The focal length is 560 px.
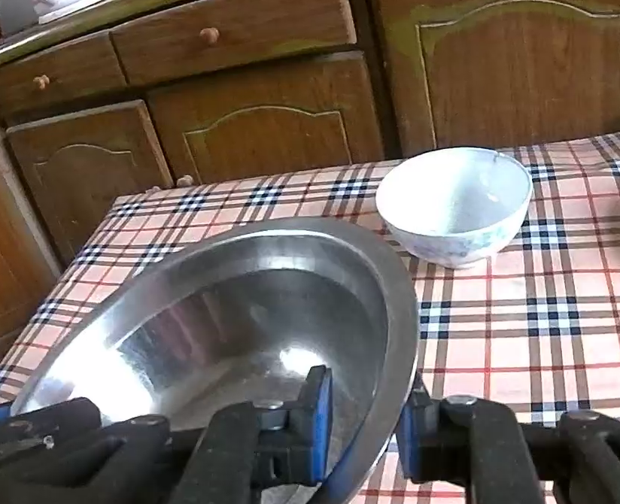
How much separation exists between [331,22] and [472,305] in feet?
1.442

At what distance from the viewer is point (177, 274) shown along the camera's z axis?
214mm

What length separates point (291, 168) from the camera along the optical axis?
879mm

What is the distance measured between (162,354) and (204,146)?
72.4cm

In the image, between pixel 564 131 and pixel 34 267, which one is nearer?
pixel 564 131

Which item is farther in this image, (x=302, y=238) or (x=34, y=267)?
(x=34, y=267)

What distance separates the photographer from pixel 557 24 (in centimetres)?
61.6

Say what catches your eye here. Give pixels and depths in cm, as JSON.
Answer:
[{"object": "large steel bowl", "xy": [247, 318], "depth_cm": 20.8}]

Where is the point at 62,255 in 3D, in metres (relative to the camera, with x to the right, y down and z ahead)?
(-0.557, 0.009, 1.176)

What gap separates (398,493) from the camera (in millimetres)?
320

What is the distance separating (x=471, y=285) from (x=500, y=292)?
0.026 meters

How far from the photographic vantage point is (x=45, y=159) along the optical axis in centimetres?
101.1

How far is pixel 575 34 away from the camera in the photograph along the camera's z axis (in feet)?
2.021

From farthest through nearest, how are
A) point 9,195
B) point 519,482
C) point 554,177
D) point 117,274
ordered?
point 9,195
point 117,274
point 554,177
point 519,482

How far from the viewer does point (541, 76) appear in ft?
2.178

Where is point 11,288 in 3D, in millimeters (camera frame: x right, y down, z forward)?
(-682, 84, 1149)

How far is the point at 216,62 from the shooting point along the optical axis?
30.20 inches

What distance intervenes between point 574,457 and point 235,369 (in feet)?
0.486
